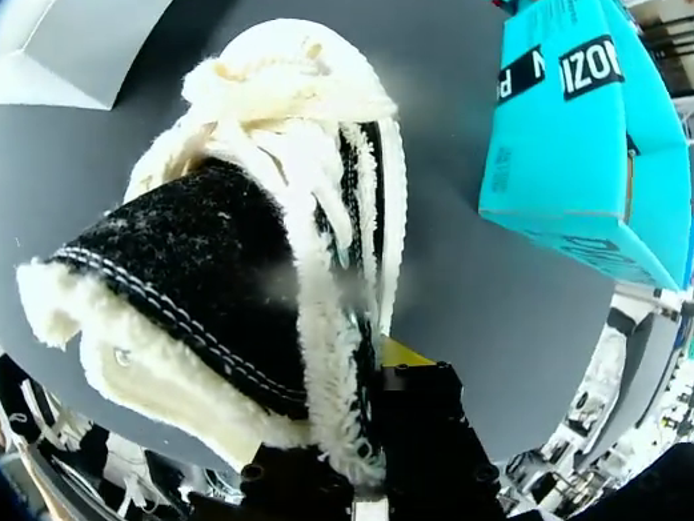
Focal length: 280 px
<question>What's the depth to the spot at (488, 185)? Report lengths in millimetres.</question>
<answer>241 millimetres</answer>
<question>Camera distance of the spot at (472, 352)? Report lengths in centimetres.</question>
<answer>28.4 centimetres</answer>
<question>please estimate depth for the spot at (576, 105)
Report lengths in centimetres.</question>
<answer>13.4 centimetres</answer>
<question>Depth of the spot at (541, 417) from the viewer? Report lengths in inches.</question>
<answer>14.0 inches</answer>
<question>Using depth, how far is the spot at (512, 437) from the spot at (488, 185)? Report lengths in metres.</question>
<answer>0.416 metres</answer>
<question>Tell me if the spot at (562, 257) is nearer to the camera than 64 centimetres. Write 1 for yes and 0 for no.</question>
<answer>1</answer>
